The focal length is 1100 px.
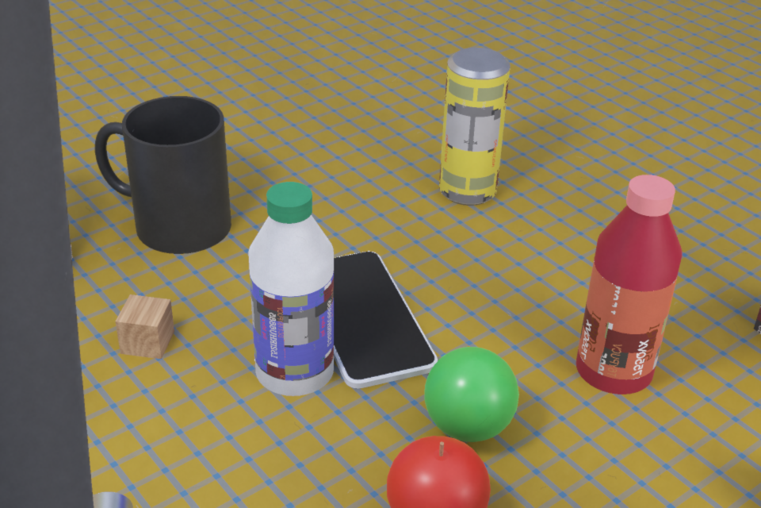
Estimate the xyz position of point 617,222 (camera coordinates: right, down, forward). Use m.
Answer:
(0.160, -0.021, 0.742)

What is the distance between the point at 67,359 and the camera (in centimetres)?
34.5

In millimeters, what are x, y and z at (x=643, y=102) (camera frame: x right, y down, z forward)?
(275, -158, 1148)

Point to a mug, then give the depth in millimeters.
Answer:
[173,175], 874 millimeters

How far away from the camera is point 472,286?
35.26 inches

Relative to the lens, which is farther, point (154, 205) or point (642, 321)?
point (154, 205)

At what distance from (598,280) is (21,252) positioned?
0.516 m

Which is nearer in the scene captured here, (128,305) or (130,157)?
(128,305)

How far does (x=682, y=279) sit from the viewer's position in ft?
2.988

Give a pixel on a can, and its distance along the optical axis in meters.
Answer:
(473, 125), 0.934 meters

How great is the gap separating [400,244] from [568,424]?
0.785ft

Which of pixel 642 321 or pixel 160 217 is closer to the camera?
pixel 642 321

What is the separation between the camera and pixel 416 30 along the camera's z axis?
1272mm

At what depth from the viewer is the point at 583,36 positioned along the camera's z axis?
50.05 inches

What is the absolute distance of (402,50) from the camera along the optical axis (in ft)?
4.039

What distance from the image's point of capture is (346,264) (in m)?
0.902

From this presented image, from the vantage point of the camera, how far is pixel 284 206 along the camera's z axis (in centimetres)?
70.8

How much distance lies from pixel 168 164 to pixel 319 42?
16.62 inches

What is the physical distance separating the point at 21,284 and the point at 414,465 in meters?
0.392
